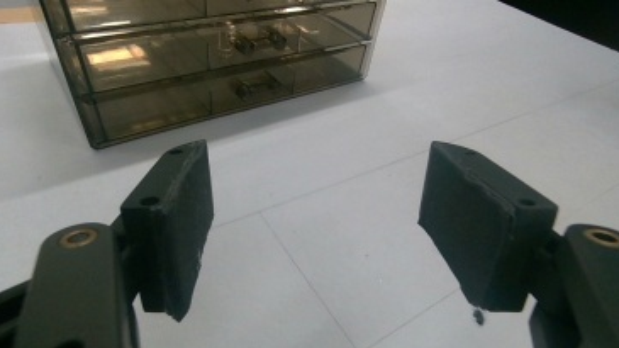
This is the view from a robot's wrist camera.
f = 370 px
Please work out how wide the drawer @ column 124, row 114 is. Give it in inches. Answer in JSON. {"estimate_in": 1.2}
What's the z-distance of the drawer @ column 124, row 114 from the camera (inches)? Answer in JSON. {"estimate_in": 8.8}
